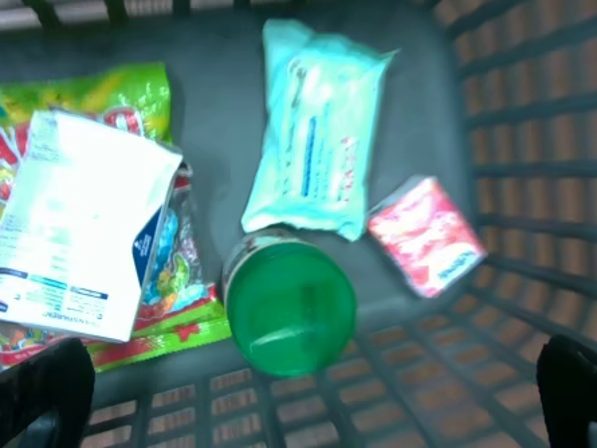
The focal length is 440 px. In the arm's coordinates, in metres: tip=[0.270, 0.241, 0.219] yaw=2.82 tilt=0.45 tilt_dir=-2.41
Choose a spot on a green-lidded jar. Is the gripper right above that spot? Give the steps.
Green-lidded jar: at (291, 306)
Where the gripper would land: (255, 255)
Offset right in the picture ≈ 0.016 m
Offset up in the picture ≈ -0.023 m
Picture right, in the arm's axes = (cos(yaw), sin(yaw)) = (cos(2.82), sin(2.82)) = (-0.949, 0.316)
Picture up, in the arm's axes = (-sin(yaw), cos(yaw)) = (-0.316, -0.949)
Move = offset right × picture right + offset up × picture up = 0.016 × (-0.949, 0.316) + (-0.023) × (-0.316, -0.949) = (-0.008, 0.027) m
New position = tip + move = (0.270, 0.241) + (-0.008, 0.027) = (0.262, 0.268) m
Length of the move = √((-0.008)² + 0.027²) = 0.028 m
Lined up (within 0.02 m)? 0.028 ≥ 0.02, so no
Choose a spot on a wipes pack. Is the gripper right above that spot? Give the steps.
Wipes pack: at (323, 70)
Where the gripper would land: (255, 255)
Offset right in the picture ≈ 0.045 m
Offset up in the picture ≈ 0.105 m
Picture right, in the arm's axes = (cos(yaw), sin(yaw)) = (cos(2.82), sin(2.82)) = (-0.949, 0.316)
Picture up, in the arm's axes = (-sin(yaw), cos(yaw)) = (-0.316, -0.949)
Move = offset right × picture right + offset up × picture up = 0.045 × (-0.949, 0.316) + 0.105 × (-0.316, -0.949) = (-0.076, -0.085) m
New position = tip + move = (0.270, 0.241) + (-0.076, -0.085) = (0.194, 0.156) m
Length of the move = √((-0.076)² + (-0.085)²) = 0.114 m
Lined up (within 0.02 m)? 0.114 ≥ 0.02, so no
